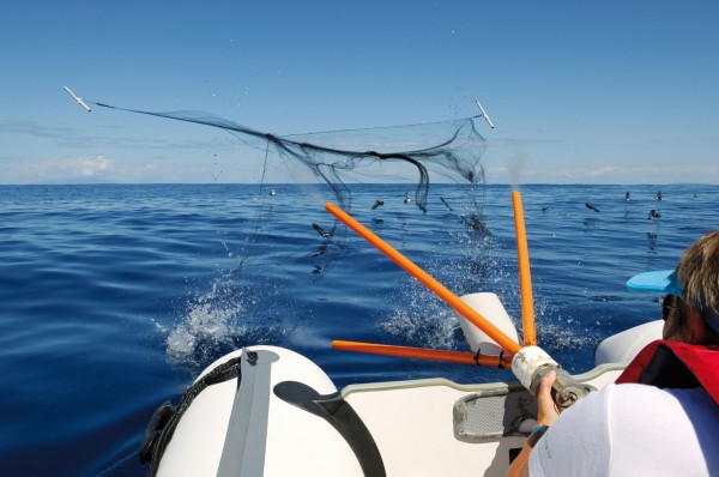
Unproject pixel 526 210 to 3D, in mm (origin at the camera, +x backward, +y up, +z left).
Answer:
(-30359, 1569, -9316)

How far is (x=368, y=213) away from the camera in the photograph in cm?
2538

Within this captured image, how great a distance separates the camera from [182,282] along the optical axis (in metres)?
11.0

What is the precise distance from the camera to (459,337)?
7.81m

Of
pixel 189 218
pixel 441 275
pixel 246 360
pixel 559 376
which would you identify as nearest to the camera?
pixel 559 376

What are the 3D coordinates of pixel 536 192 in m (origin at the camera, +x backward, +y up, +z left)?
(-60.22, 5.10, -19.54)

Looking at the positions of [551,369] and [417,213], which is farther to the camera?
[417,213]

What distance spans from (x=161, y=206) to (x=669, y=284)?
99.5 ft

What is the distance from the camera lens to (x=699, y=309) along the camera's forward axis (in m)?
1.83

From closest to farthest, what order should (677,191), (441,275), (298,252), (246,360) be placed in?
(246,360) < (441,275) < (298,252) < (677,191)

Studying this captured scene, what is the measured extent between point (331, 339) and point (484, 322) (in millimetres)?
4125

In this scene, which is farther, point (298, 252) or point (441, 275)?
point (298, 252)

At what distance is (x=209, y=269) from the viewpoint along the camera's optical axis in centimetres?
1259

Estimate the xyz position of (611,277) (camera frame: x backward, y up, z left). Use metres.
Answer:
(-12.08, -0.86, -5.59)

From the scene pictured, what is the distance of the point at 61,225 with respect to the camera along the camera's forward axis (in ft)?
63.0

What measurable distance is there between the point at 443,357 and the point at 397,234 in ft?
47.4

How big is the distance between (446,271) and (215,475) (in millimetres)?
10678

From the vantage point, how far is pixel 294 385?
134 inches

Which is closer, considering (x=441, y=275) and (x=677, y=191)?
(x=441, y=275)

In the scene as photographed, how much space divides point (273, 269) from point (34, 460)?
8.24 meters

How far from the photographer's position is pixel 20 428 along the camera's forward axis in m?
5.06

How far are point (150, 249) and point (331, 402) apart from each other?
12.1m

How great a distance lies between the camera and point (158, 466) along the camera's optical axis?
3080 mm
